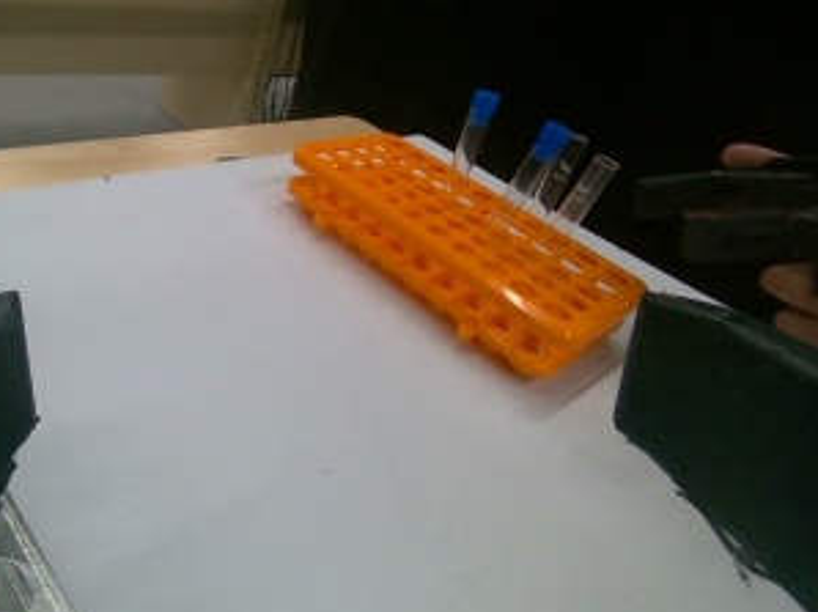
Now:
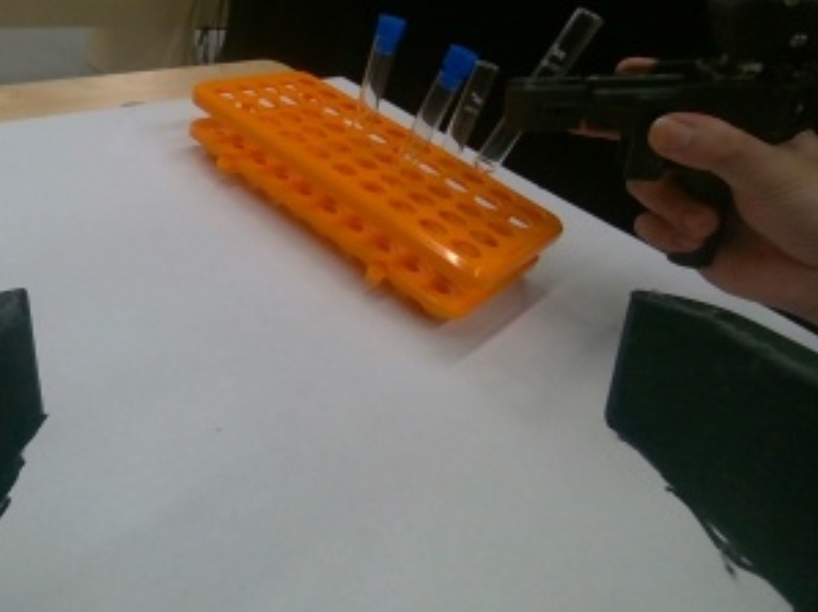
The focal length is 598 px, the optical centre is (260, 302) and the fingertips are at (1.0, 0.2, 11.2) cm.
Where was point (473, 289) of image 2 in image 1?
[561, 349]
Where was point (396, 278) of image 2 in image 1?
[486, 335]
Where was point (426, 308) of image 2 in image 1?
[515, 365]
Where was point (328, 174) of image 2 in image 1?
[420, 233]
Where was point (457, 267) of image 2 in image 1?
[544, 326]
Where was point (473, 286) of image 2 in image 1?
[561, 346]
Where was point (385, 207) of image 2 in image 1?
[475, 266]
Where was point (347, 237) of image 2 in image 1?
[437, 293]
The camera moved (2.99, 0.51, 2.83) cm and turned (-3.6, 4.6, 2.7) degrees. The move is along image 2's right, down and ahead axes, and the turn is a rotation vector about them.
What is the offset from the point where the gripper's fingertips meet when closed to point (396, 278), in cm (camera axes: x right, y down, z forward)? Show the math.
In image 1: (486, 335)
Lens distortion: small
Corrected for the turn = (486, 335) rotated by (3.6, -4.6, -2.7) degrees = (433, 288)
Disparity in x = 433 − 396 = 37 px
Pixels from centre = 433 − 260 = 173 px
Depth = (focal length × move right − pixels from centre × move ahead) ÷ disparity = (598 × 2.99 − 173 × 2.83) ÷ 37 = (1788.02 − 489.59) ÷ 37 = 1298.43 ÷ 37 = 35.1 cm
Right of the camera = (x − centre x) × depth ÷ focal length = (396 − 260) × 35.1 ÷ 598 = 8.0 cm
Down from the camera = (y − centre y) × depth ÷ focal length = (278 − 302) × 35.1 ÷ 598 = -1.4 cm
Offset = (right, down, depth) − fingertips = (8.0, -1.4, 35.1) − (1.0, 0.2, 11.2) = (7.0, -1.6, 23.9) cm
Between the fingers? no
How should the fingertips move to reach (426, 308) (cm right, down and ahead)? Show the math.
In image 1: (515, 365)
Lens distortion: small
Corrected for the turn = (515, 365) rotated by (3.6, -4.6, -2.7) degrees = (461, 315)
Disparity in x = 461 − 426 = 35 px
Pixels from centre = 461 − 260 = 201 px
Depth = (focal length × move right − pixels from centre × move ahead) ÷ disparity = (598 × 2.99 − 201 × 2.83) ÷ 35 = (1788.02 − 568.83) ÷ 35 = 1219.19 ÷ 35 = 34.8 cm
Right of the camera = (x − centre x) × depth ÷ focal length = (426 − 260) × 34.8 ÷ 598 = 9.7 cm
Down from the camera = (y − centre y) × depth ÷ focal length = (308 − 302) × 34.8 ÷ 598 = 0.3 cm
Offset = (right, down, depth) − fingertips = (9.7, 0.3, 34.8) − (1.0, 0.2, 11.2) = (8.7, 0.1, 23.6) cm
Between the fingers? no
